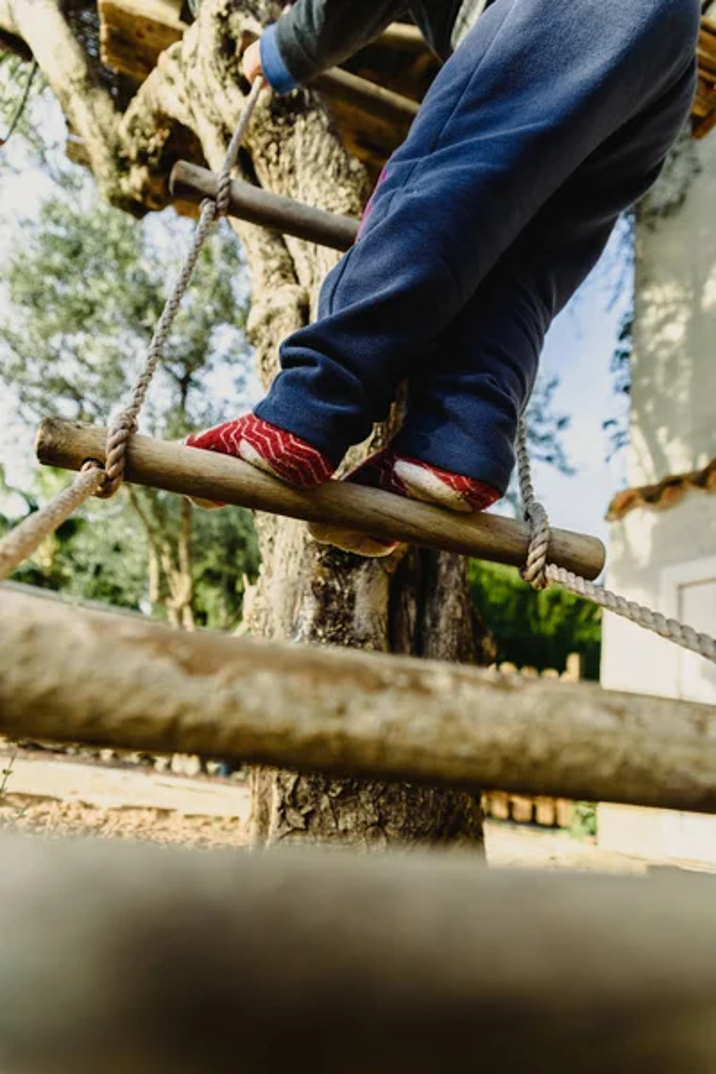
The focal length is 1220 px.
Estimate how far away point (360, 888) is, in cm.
50.4
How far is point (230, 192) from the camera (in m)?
1.32
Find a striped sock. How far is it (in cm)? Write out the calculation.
Position in the image: (409, 487)
Endpoints: (310, 527), (491, 485)
Span in pixels = √((491 − 310)² + (527 − 485)²) = 186 px
Physical span ≈ 15.3 cm
Distance = focal length × physical span / span in pixels = 1220 × 15.3 / 186 = 100.4 cm
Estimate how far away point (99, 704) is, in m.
0.54
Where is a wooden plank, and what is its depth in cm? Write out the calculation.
Position in the image: (312, 505)
Endpoints: (38, 441), (602, 564)
Span in pixels = √((602 − 38)² + (564 − 441)²) = 577 px
Physical span ≈ 47.0 cm
Distance = focal length × physical span / span in pixels = 1220 × 47.0 / 577 = 99.4 cm
